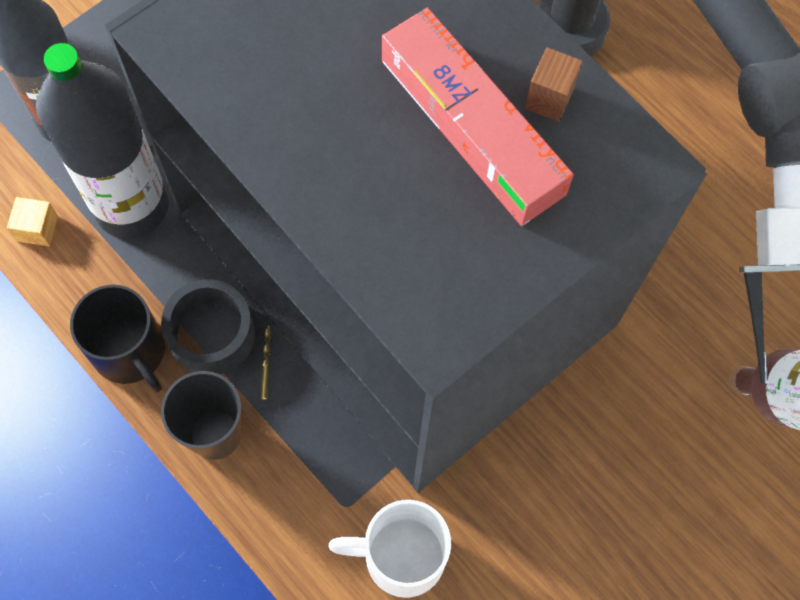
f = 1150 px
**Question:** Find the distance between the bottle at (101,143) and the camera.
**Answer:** 1.11 m

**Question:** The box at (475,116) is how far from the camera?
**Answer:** 0.90 m

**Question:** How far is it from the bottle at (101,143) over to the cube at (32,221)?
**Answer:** 0.22 m

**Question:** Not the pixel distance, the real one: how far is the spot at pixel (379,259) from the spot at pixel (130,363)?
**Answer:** 0.41 m

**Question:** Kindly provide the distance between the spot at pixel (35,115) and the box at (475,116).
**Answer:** 0.62 m

